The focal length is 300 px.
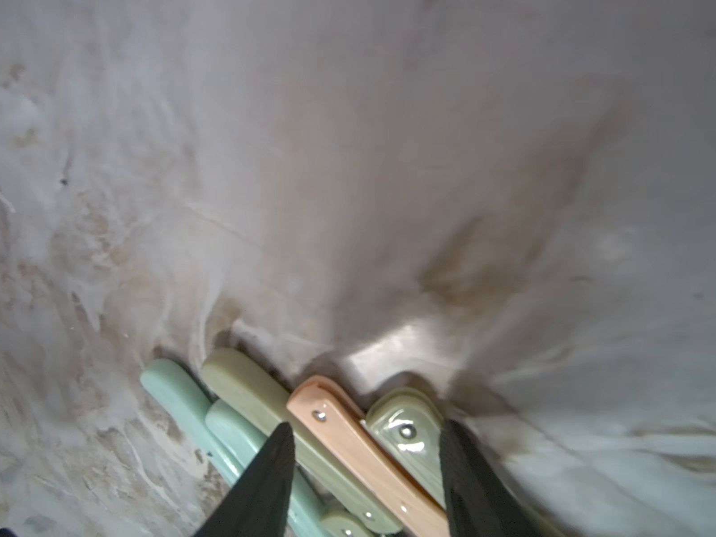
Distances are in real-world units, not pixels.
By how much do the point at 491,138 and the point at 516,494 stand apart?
0.111 m

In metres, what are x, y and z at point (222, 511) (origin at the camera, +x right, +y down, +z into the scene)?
(-0.028, 0.047, 0.064)

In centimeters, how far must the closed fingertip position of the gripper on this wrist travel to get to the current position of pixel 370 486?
3.1

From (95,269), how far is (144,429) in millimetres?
97

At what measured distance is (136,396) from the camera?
0.167 meters

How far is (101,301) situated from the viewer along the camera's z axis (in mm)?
143

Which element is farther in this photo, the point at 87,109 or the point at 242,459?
the point at 242,459

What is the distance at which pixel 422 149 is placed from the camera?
73mm

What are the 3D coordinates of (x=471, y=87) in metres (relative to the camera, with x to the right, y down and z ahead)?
(0.025, -0.037, 0.065)

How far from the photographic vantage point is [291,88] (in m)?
0.078

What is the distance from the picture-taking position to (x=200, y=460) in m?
0.171

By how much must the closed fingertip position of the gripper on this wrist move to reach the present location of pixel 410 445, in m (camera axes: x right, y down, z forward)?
(0.013, 0.004, 0.003)

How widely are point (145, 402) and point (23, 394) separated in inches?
5.07

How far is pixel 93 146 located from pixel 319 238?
0.289ft

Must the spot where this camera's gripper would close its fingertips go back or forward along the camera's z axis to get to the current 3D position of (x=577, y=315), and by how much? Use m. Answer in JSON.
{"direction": "back", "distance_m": 0.020}

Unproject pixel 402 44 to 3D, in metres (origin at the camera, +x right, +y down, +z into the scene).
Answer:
(0.010, -0.046, 0.066)

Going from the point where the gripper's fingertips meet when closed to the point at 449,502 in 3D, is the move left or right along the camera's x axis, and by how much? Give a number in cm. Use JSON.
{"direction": "right", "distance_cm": 2.2}

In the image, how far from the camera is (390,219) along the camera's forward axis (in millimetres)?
82

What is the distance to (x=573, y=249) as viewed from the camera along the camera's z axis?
0.070 metres

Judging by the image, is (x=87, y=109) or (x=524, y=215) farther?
(x=87, y=109)

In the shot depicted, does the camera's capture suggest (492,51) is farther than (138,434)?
No

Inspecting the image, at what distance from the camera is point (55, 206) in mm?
128

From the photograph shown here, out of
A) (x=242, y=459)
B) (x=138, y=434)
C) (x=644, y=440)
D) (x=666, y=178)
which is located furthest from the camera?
(x=138, y=434)

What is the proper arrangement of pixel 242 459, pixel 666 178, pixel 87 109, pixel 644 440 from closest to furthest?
1. pixel 666 178
2. pixel 644 440
3. pixel 87 109
4. pixel 242 459

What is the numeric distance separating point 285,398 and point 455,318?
7.2cm

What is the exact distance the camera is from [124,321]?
14.3 centimetres

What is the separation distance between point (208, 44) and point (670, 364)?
0.140 m
